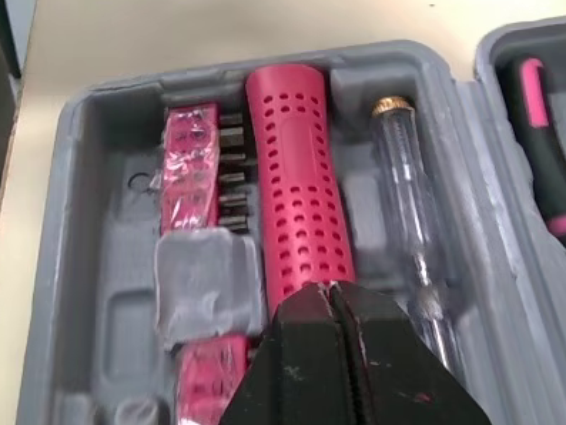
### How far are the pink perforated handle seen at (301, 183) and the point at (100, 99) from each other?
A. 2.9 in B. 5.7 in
A.

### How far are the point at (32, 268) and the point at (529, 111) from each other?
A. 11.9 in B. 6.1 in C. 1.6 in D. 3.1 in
B.

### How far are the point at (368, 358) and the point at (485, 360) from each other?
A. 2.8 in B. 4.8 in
A.

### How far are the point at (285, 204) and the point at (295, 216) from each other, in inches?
0.2 in

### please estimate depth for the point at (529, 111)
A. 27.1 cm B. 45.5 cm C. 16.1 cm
C.

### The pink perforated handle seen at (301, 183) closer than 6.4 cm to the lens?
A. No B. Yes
A.

